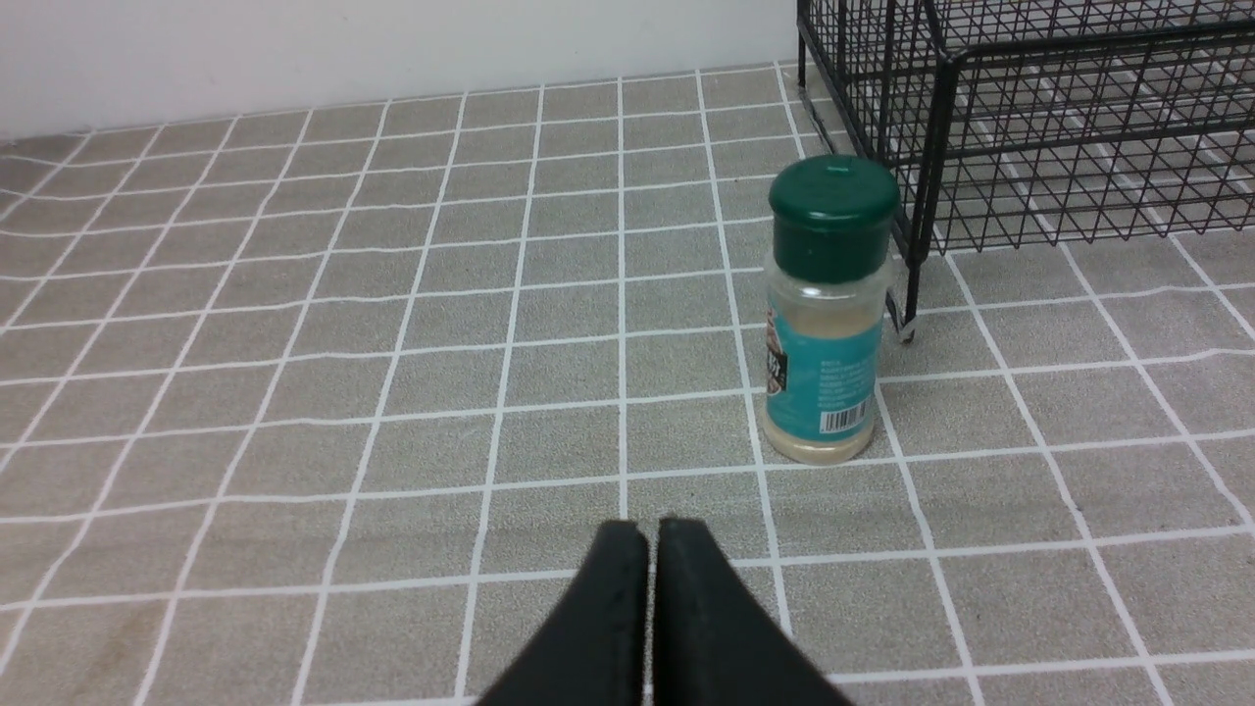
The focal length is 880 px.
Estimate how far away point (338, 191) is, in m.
0.482
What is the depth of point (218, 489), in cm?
32.3
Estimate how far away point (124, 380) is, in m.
0.374
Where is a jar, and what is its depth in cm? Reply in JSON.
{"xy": [828, 314], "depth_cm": 26.8}
